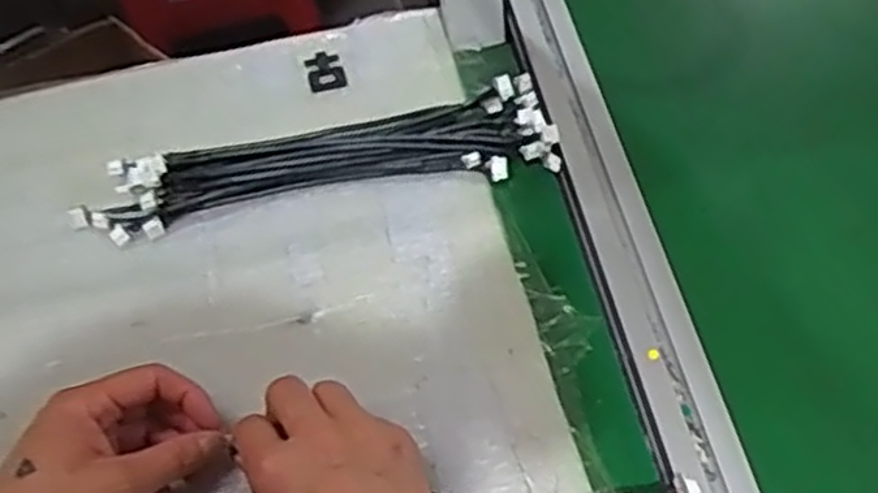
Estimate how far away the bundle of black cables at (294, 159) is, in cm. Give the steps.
Endpoints: (72, 210), (557, 130)
Real span ≈ 30.6 cm
Span in pixels = sqrt((557 - 72)^2 + (210 - 130)^2) = 492 px
Focal length ≈ 900 px
Depth = focal length * real span / span in pixels = 900 * 30.6 / 492 = 56.0 cm
